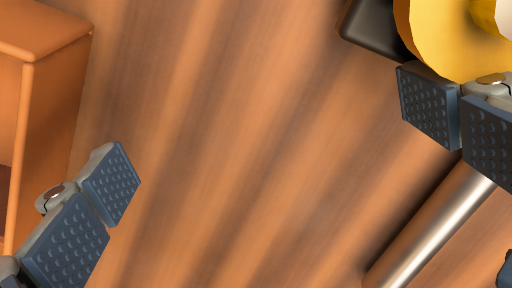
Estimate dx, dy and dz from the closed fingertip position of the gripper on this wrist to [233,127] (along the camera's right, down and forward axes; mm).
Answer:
(-17, -1, 31)

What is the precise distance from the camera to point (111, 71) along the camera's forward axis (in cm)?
18.8

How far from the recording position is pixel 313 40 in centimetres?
17.9

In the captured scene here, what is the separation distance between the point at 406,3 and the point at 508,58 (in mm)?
37

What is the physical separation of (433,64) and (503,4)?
0.084 ft

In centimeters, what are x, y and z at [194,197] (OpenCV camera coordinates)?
(-3.6, 3.2, 22.3)

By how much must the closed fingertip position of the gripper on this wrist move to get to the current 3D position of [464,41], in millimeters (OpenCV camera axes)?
(59, -23, -54)

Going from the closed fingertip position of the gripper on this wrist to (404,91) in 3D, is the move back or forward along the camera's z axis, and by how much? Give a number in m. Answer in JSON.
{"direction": "back", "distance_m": 0.020}

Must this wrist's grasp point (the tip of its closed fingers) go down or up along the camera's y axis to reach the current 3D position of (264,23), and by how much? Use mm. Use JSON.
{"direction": "up", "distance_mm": 48}

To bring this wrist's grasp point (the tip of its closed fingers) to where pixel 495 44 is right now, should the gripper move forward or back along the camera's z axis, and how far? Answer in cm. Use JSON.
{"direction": "back", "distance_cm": 5.4}

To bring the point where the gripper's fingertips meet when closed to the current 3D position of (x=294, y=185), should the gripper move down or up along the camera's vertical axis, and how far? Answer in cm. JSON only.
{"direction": "down", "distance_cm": 3.2}

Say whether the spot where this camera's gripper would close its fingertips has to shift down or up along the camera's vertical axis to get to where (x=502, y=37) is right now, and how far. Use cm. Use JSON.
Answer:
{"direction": "up", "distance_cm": 2.1}

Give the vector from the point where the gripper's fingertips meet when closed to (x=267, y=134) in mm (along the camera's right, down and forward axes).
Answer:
(1, 3, 33)

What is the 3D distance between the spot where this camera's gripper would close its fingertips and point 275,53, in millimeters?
37

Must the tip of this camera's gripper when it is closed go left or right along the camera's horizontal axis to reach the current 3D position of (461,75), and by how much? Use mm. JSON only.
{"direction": "right", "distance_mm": 61}

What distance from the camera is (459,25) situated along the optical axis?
114 millimetres

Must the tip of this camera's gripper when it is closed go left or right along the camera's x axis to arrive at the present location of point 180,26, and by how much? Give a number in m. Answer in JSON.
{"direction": "left", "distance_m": 0.040}

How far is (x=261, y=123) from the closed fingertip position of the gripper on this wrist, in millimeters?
30

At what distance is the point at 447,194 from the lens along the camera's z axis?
0.20 meters
